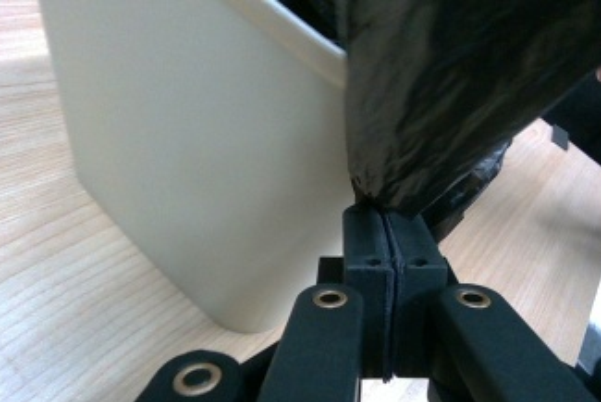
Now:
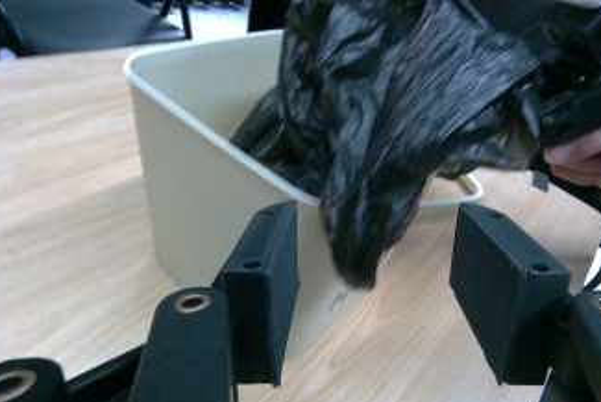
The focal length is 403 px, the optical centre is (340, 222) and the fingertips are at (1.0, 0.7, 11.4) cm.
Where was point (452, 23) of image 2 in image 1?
out of view
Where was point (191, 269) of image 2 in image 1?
[127, 189]
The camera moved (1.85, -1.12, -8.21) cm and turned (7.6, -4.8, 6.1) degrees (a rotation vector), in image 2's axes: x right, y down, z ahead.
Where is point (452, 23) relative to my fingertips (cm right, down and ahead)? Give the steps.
Match in image 1: out of view, so can't triangulate
Depth by eye: about 17.5 cm
Right of the camera = (x - centre x) * depth / focal length = (452 - 340) * 17.5 / 403 = 4.9 cm
Down from the camera = (y - centre y) * depth / focal length = (23 - 222) * 17.5 / 403 = -8.6 cm
From the fingertips = (right, down, depth) - fingertips = (4.9, -8.6, 17.5) - (1.0, 0.7, 11.4) = (3.9, -9.3, 6.1) cm
Between the fingers? no
